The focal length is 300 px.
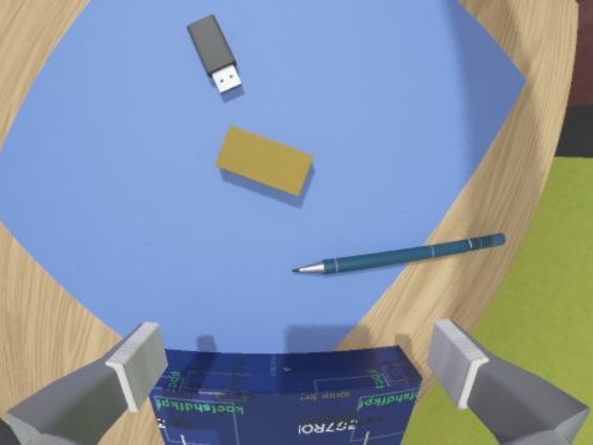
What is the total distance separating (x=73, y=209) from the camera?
14.6cm

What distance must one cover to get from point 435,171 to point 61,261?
0.791 feet

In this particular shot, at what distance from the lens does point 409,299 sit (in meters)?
0.177

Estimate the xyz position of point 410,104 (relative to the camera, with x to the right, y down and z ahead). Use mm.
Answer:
(66, -68, 155)

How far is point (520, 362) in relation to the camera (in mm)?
373

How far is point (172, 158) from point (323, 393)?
14.7cm

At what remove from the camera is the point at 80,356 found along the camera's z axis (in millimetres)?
164

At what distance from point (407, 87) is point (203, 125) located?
0.116 m

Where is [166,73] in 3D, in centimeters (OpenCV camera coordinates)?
(-7.1, -8.2, 13.9)

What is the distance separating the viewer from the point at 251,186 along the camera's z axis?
0.509ft

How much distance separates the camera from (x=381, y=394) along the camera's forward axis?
0.466 feet

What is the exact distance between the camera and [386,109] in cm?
15.4

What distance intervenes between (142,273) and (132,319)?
1.32 inches

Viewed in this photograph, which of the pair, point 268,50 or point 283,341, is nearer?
point 268,50

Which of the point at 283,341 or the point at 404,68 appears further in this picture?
the point at 283,341

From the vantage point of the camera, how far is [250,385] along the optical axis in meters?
0.142
